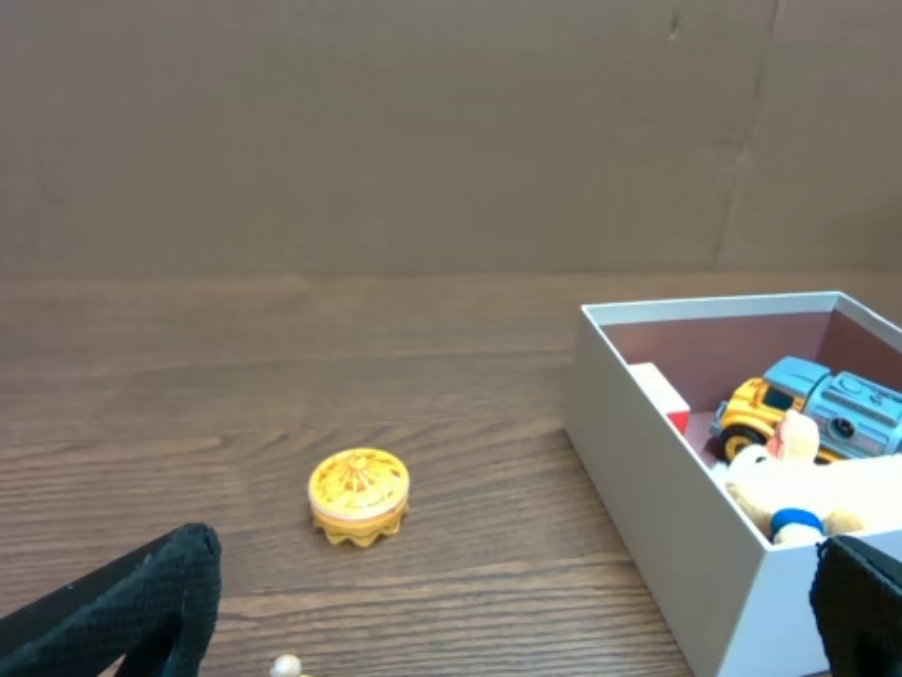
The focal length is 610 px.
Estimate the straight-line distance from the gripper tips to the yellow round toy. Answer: 0.238 meters.
